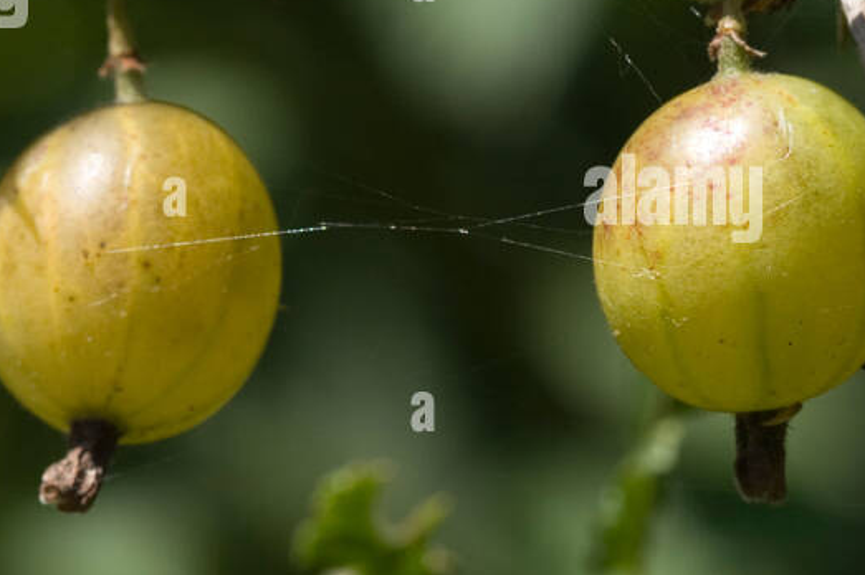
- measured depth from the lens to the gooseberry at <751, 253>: 14.0 centimeters
